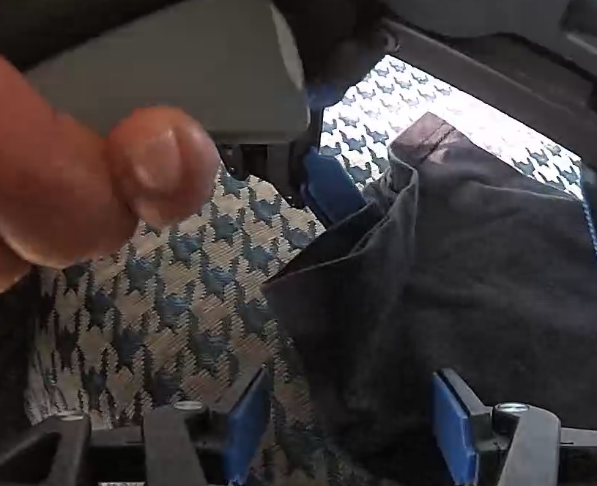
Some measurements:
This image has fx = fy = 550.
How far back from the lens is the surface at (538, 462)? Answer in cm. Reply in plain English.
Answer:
From the viewpoint of this photo, the surface at (538, 462) is 7.1 centimeters away.
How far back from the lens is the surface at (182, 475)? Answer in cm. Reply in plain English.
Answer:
From the viewpoint of this photo, the surface at (182, 475) is 7.2 centimeters away.
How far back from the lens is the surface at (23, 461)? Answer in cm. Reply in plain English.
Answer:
From the viewpoint of this photo, the surface at (23, 461) is 7.7 centimeters away.
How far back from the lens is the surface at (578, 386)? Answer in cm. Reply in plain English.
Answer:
From the viewpoint of this photo, the surface at (578, 386) is 15.6 centimeters away.
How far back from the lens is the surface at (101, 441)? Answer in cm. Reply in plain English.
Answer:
From the viewpoint of this photo, the surface at (101, 441) is 8.5 centimeters away.
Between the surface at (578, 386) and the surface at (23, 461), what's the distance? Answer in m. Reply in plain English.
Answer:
The real-world distance between the surface at (578, 386) and the surface at (23, 461) is approximately 0.158 meters.
